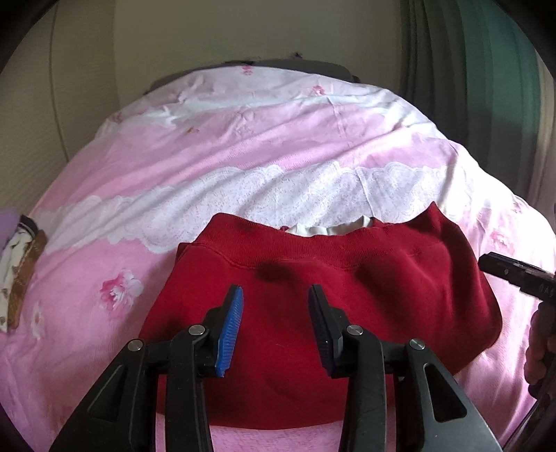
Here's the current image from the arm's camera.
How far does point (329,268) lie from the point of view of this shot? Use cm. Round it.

18 cm

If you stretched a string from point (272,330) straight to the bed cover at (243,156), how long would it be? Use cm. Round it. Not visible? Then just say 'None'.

30 cm

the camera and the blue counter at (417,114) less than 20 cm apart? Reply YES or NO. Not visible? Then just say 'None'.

None

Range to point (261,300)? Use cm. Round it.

16 cm

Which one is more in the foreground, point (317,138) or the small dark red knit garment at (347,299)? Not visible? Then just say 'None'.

the small dark red knit garment at (347,299)

